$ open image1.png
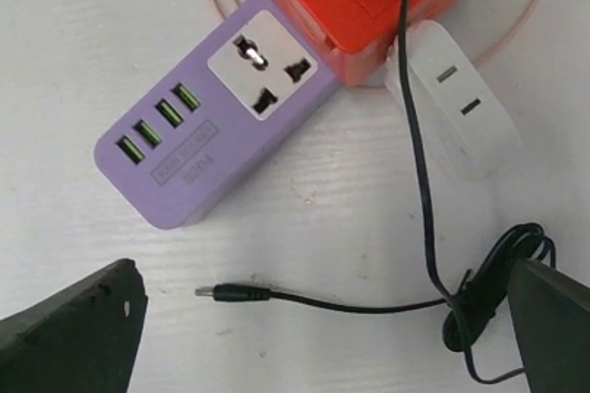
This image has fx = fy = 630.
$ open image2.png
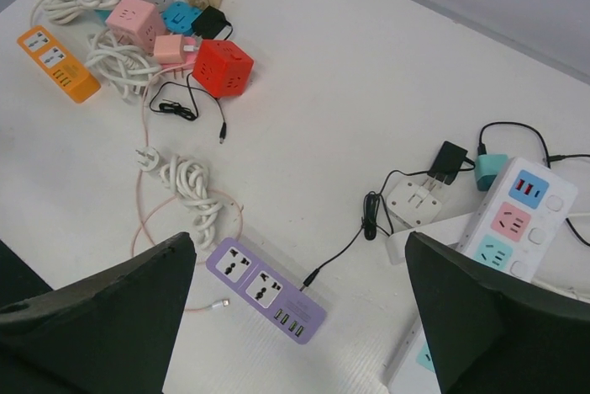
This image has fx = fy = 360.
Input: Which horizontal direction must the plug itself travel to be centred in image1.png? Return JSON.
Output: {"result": "left"}
